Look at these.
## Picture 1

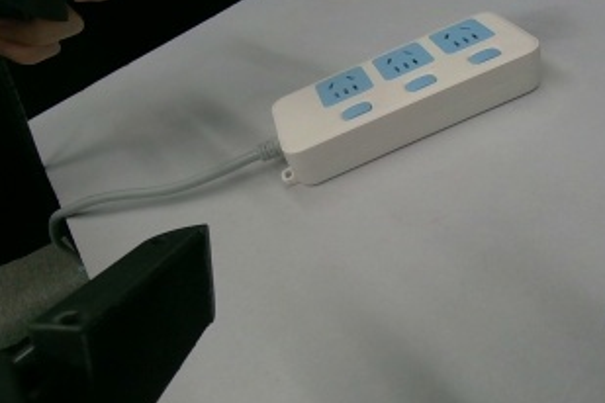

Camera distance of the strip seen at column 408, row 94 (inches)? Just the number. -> 9.9
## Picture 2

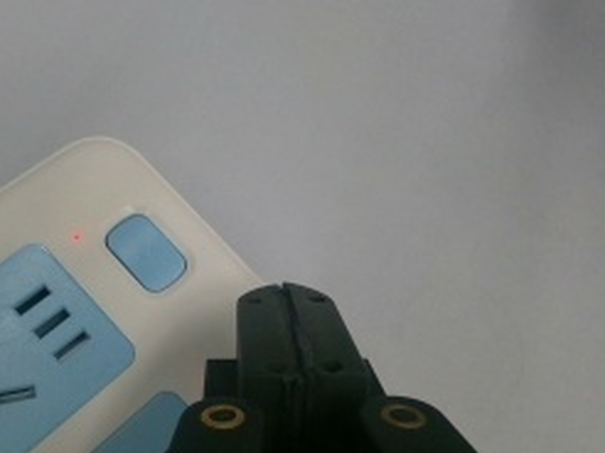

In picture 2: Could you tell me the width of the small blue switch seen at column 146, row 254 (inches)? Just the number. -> 0.5
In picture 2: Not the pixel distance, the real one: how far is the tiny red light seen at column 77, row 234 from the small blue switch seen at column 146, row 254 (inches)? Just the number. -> 0.6
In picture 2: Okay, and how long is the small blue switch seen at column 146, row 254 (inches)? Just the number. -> 0.7
